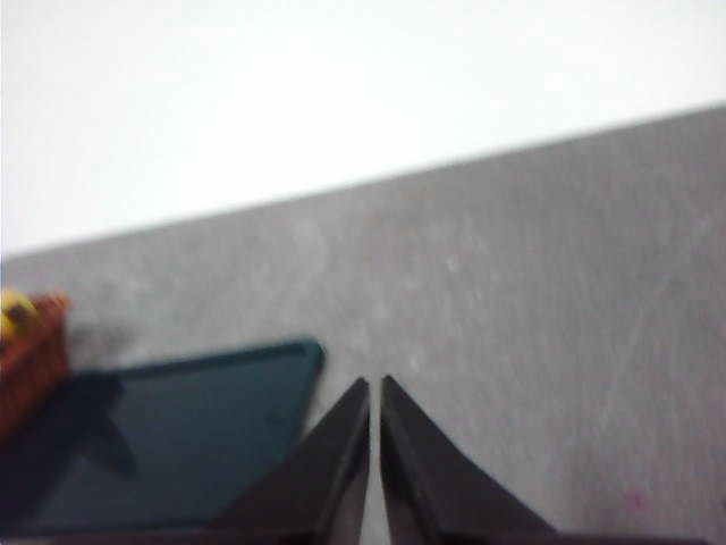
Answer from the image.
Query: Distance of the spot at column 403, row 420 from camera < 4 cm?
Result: nope
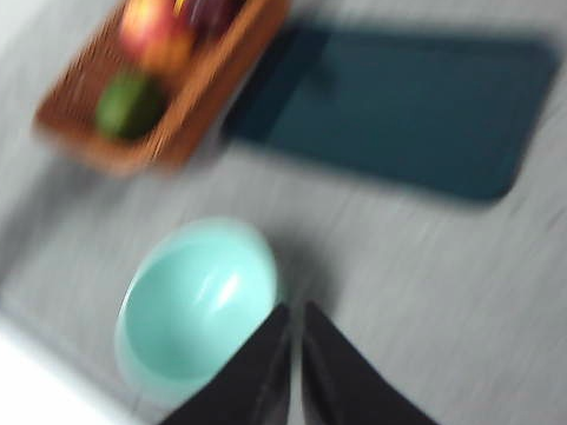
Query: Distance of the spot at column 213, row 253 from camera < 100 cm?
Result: yep
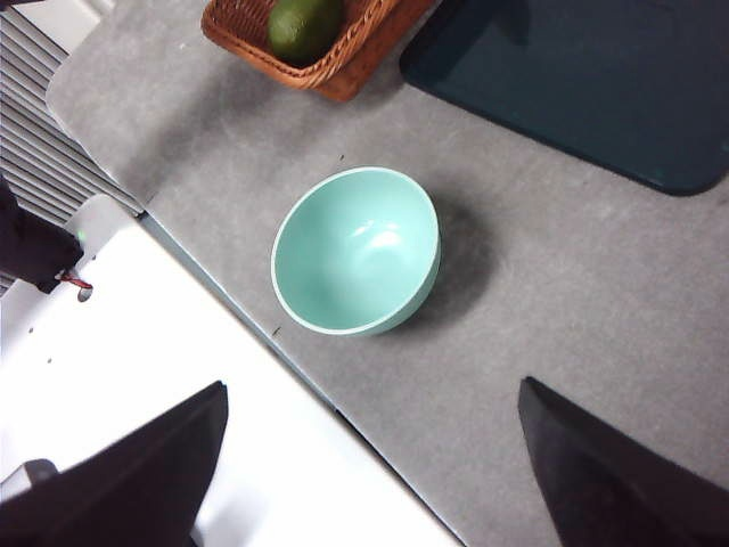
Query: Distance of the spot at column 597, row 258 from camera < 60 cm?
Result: yep
